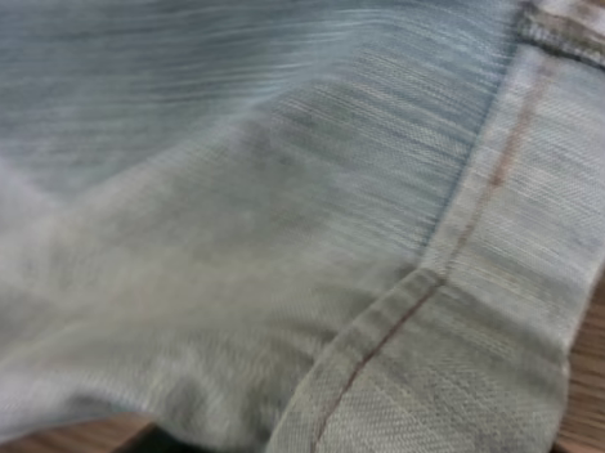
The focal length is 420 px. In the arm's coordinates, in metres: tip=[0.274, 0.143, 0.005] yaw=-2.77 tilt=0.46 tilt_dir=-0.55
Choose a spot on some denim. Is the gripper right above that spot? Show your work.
Denim: at (288, 197)
Where the gripper would land: (347, 383)
Error right in the image ≈ -0.021 m
Error up in the image ≈ 0.043 m
Image right, in the arm's axes = (cos(yaw), sin(yaw)) = (cos(-2.77), sin(-2.77)) = (-0.932, -0.363)
Image up, in the arm's axes = (-sin(yaw), cos(yaw)) = (0.363, -0.932)
Move = error right × image right + error up × image up = -0.021 × (-0.932, -0.363) + 0.043 × (0.363, -0.932) = (0.035, -0.032) m
New position = tip + move = (0.274, 0.143) + (0.035, -0.032) = (0.309, 0.111) m
Length of the move = √(0.035² + (-0.032)²) = 0.047 m
Lined up (within 0.02 m)? 0.047 ≥ 0.02, so no
